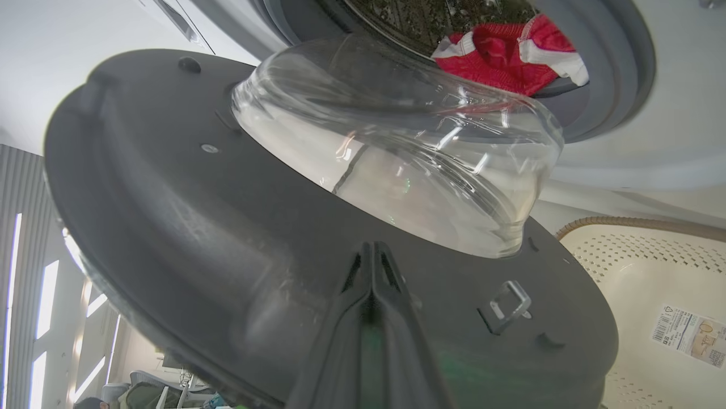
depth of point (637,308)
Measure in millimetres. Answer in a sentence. From the lens, point (637,308) is about 415 millimeters away.
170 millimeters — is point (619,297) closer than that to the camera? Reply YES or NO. NO
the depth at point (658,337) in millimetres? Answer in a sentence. The z-distance from the camera to point (658,337) is 384 millimeters.
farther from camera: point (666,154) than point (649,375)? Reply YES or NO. NO
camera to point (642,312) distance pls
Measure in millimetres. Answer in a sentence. The scene depth at point (642,312) is 409 millimeters.
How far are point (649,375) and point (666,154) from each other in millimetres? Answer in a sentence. Point (666,154) lies at a distance from point (649,375) of about 345 millimeters.
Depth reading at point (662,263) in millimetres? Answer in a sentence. The camera sees point (662,263) at a depth of 384 millimeters.
